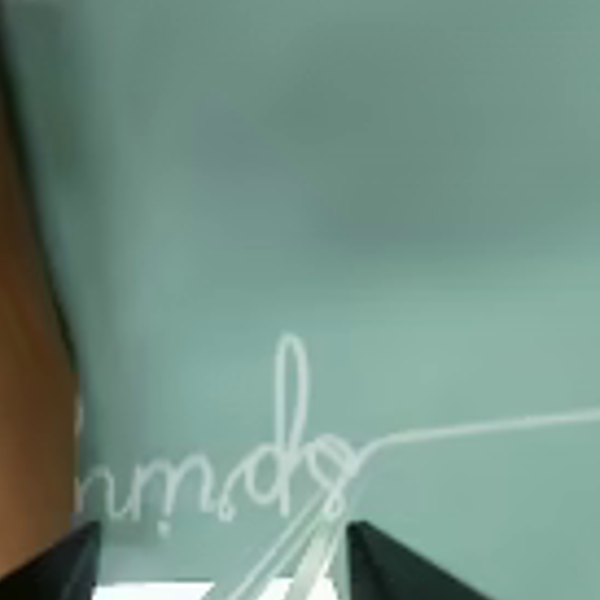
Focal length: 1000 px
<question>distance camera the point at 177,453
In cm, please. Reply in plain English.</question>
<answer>The point at 177,453 sits about 25.7 centimeters away.</answer>
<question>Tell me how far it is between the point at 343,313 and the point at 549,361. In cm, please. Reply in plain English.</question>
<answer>Best guess: 4.5 centimeters.</answer>
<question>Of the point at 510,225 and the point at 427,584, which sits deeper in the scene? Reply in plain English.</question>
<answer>My answer is the point at 510,225.</answer>
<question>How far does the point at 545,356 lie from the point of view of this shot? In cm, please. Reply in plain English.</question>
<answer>About 21.0 centimeters.</answer>
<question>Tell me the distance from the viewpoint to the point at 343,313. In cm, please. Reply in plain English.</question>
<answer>I'd say 22.4 centimeters.</answer>
